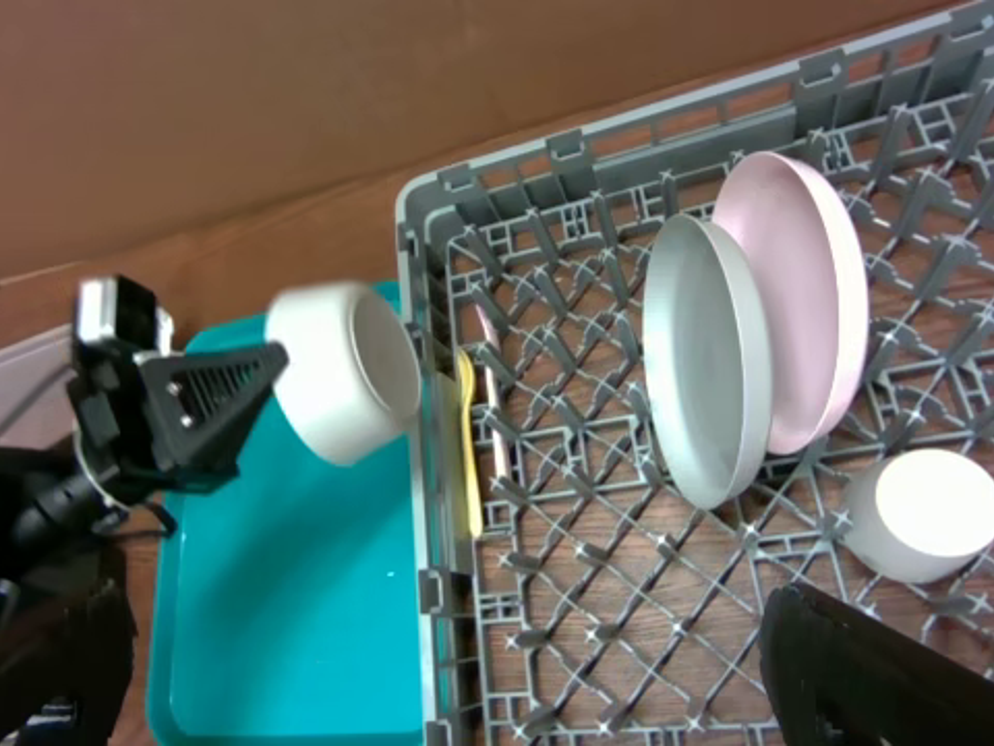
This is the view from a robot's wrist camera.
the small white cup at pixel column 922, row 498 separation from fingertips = 0.37 m
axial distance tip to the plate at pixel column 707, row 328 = 0.34 m
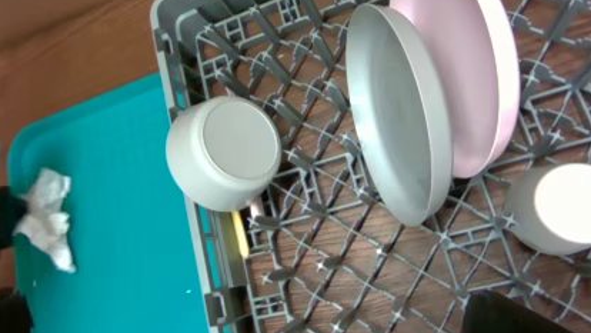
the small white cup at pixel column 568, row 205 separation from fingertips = 0.33 m
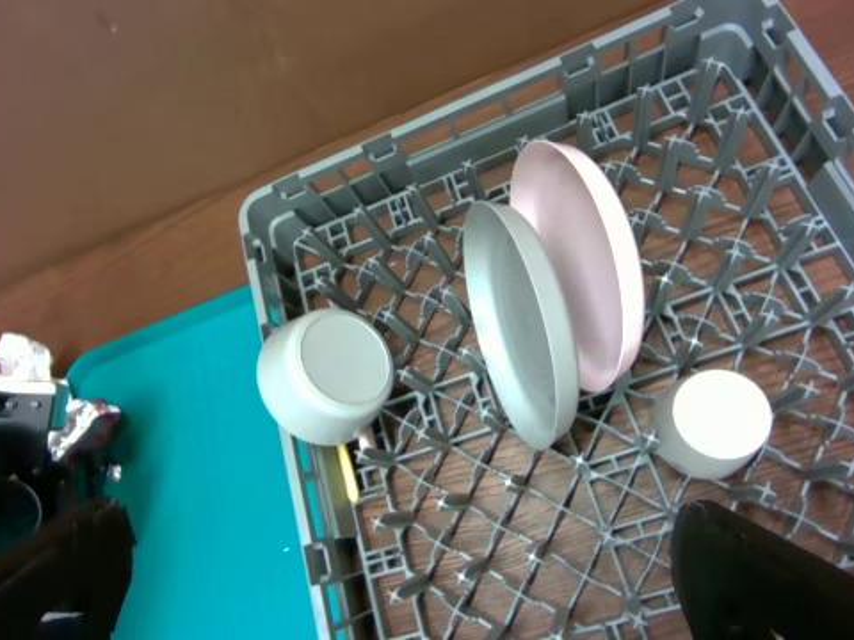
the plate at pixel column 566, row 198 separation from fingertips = 0.37 m
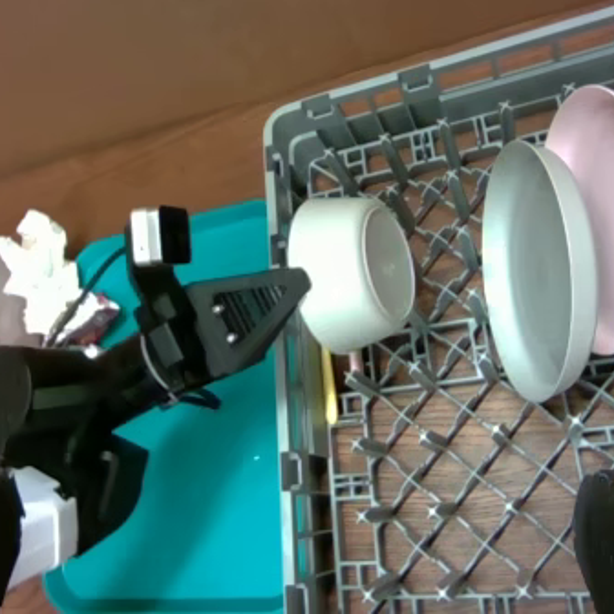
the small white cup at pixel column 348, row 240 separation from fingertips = 0.31 m
